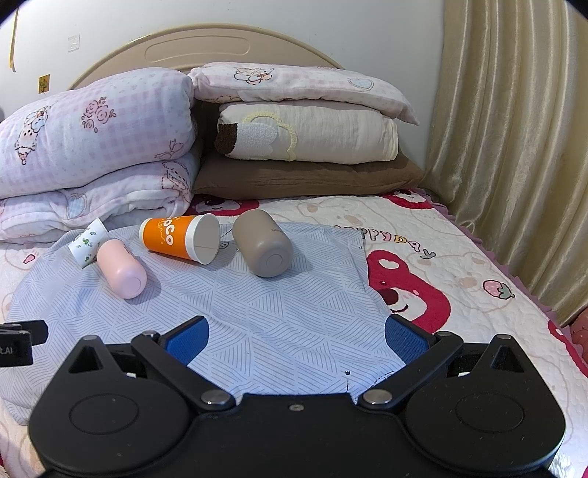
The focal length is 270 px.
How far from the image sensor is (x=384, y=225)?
2.123ft

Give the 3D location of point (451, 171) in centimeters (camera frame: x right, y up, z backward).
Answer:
(72.4, 39.1, -107.0)

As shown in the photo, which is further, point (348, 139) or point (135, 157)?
point (348, 139)

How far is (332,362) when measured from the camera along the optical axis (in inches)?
12.06

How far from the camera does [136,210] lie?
0.528 m

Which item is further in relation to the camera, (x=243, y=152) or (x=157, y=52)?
(x=157, y=52)

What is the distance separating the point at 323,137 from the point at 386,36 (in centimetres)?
81.4

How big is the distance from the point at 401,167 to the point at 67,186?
35.07 inches

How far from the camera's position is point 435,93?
1075 mm

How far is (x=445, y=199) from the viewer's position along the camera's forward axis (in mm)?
1152

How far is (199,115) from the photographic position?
2.199 ft

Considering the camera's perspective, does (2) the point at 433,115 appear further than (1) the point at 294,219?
Yes

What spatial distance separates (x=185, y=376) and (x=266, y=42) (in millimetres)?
1115

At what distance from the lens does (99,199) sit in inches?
18.90

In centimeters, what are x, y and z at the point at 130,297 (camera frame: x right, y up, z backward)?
(-24.5, -6.1, -35.3)

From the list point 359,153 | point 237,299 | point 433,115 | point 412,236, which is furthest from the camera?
point 433,115

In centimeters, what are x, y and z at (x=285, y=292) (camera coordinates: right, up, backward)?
(-1.3, -5.4, -40.4)

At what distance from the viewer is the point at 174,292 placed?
381 mm

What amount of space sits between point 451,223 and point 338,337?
0.550 metres

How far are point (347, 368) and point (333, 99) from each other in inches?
24.92

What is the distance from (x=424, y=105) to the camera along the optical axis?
1.113m

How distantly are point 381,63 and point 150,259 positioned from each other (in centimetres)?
120.6

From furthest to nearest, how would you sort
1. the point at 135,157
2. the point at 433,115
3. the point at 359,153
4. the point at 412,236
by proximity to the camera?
the point at 433,115 → the point at 359,153 → the point at 412,236 → the point at 135,157
